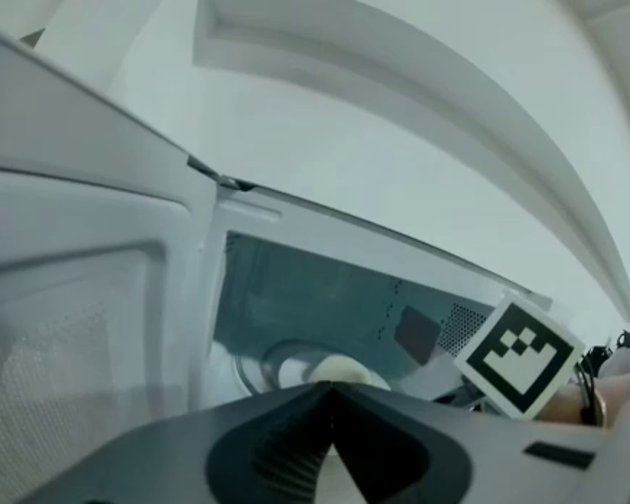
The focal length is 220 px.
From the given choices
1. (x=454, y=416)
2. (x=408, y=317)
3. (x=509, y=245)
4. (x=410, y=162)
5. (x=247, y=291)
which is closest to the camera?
(x=454, y=416)

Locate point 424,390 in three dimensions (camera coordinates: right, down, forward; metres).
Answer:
(0.154, 0.196, 0.247)

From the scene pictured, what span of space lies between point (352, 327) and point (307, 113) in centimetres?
49.0

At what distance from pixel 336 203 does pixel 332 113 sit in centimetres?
21.9

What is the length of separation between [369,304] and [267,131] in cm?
43.8

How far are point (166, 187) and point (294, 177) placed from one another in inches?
16.51

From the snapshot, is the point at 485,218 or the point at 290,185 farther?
the point at 485,218

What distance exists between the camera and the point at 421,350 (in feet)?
0.94

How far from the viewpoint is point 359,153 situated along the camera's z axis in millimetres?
490

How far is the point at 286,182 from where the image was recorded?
475 millimetres

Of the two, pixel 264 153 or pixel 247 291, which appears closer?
pixel 247 291

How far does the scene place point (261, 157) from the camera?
465mm

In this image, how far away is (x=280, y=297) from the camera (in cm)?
41.5

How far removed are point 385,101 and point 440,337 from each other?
21.86 inches

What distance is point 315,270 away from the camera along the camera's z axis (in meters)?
0.42

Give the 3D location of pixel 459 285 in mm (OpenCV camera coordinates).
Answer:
(130, 29, 170)

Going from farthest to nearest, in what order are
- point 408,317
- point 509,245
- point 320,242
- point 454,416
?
point 509,245 > point 408,317 > point 320,242 > point 454,416

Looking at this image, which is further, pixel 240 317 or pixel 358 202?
pixel 358 202

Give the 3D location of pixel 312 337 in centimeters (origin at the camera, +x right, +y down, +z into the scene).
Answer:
(-0.7, 15.9, 38.4)

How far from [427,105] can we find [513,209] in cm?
44.9

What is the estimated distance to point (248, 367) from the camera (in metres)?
0.26

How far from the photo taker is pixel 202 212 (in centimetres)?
11.6

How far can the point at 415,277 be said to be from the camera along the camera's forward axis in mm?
163
